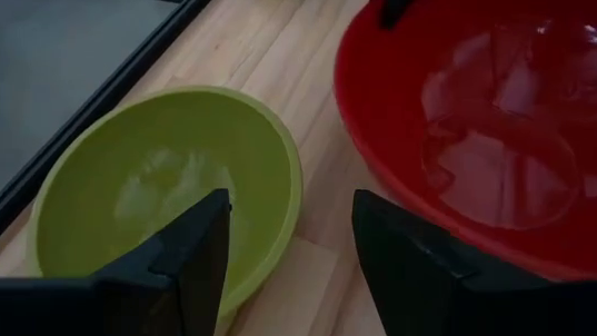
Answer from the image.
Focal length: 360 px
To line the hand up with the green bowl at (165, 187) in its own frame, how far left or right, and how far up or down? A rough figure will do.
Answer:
Left by 10 cm, down by 9 cm
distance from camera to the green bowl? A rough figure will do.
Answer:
32 cm
